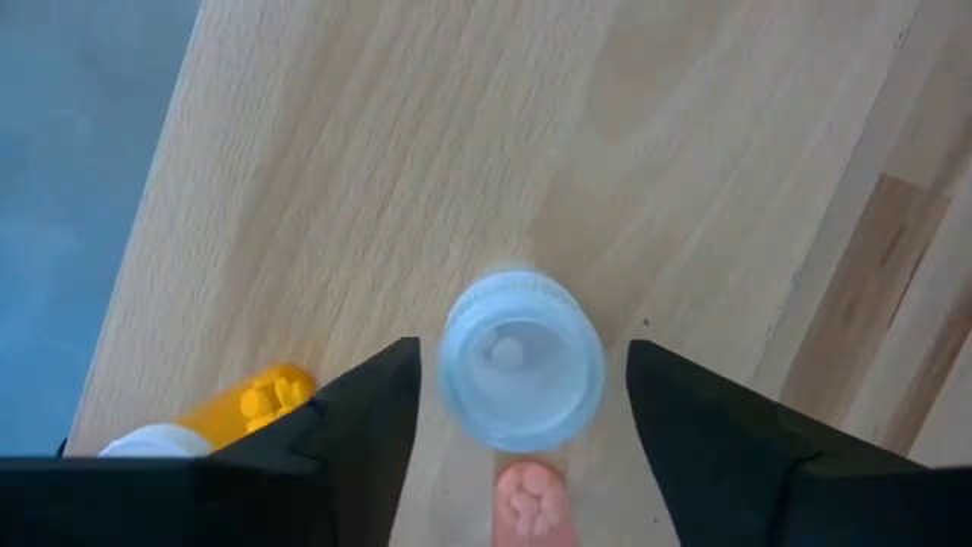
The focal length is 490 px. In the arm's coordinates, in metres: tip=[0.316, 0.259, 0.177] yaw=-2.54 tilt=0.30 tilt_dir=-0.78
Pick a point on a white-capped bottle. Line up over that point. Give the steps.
White-capped bottle: pixel (520, 362)
Where the gripper would land: (534, 363)
Offset right in the image ~ -0.003 m
Offset up in the image ~ 0.006 m
Image right, in the arm's axes = (cos(yaw), sin(yaw)) = (cos(-2.54), sin(-2.54)) = (-0.824, -0.566)
Image up, in the arm's axes = (-sin(yaw), cos(yaw)) = (0.566, -0.824)
Move = offset right * image right + offset up * image up = -0.003 * (-0.824, -0.566) + 0.006 * (0.566, -0.824) = (0.006, -0.003) m
Goal = tip + move = (0.316, 0.259) + (0.006, -0.003) = (0.322, 0.256) m
Distance to move = sqrt(0.006**2 + (-0.003)**2) = 0.007 m
Lined up to begin with (within 0.02 m)? 0.007 < 0.02, so yes
